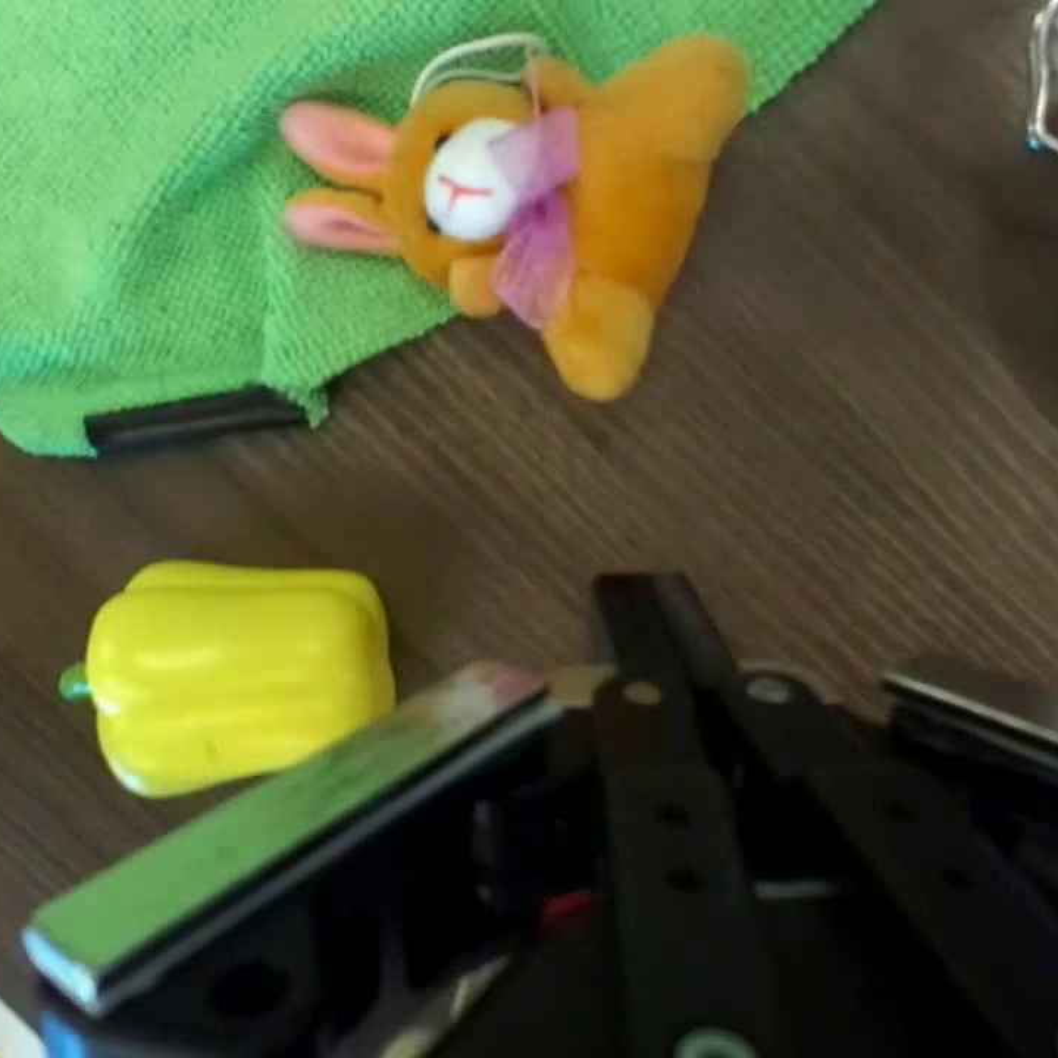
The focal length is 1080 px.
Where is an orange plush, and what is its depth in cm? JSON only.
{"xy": [620, 203], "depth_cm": 17.9}
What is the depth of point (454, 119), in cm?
18.6
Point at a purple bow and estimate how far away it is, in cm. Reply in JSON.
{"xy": [540, 243], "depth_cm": 18.0}
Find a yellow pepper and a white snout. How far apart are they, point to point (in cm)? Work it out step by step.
Yellow pepper: at (241, 678), depth ~ 21.0 cm
White snout: at (459, 165), depth ~ 18.1 cm
Offset across the image ~ 10.0 cm
Depth offset = 21.0 - 18.1 = 2.9 cm
Total distance = sqrt(offset across the image**2 + depth offset**2) = sqrt(10.0**2 + 2.9**2) = 10.4 cm
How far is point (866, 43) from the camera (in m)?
0.20
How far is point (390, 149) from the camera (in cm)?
20.3
